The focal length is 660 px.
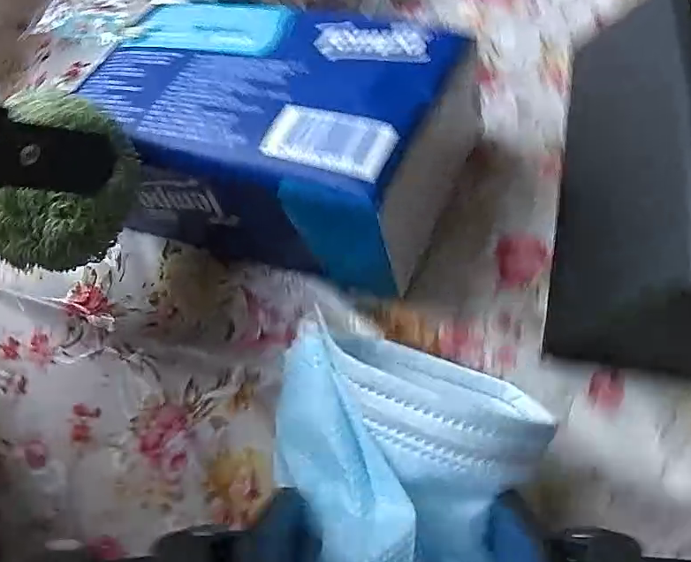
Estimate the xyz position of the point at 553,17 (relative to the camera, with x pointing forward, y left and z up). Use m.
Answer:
(0.312, -0.105, 0.139)

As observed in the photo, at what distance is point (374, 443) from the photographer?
0.137 m

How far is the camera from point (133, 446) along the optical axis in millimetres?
221

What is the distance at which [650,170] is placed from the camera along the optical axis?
0.610ft

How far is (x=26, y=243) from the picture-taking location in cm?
19.8

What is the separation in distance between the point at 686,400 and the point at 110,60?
25.8 cm

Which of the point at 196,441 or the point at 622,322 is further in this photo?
the point at 196,441

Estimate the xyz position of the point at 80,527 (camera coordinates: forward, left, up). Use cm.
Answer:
(20.7, 9.4, -8.4)

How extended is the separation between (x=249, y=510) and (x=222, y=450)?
0.024m

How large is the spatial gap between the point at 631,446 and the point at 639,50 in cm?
14.5

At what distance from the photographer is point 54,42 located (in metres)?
0.390

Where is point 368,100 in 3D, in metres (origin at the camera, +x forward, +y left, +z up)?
(0.209, -0.007, 0.059)

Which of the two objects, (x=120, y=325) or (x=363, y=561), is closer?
(x=363, y=561)

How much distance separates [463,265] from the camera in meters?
0.237

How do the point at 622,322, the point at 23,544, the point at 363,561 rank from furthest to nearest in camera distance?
the point at 23,544 → the point at 622,322 → the point at 363,561

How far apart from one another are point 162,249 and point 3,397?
0.298 ft

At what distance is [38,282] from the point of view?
272 millimetres

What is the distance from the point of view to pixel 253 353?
0.766ft

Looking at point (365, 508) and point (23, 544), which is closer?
point (365, 508)

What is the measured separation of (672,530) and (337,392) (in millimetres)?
114

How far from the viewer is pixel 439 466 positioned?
13.2 centimetres

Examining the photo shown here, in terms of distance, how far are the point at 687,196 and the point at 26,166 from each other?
17.6 cm

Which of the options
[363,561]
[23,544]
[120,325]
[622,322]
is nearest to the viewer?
[363,561]
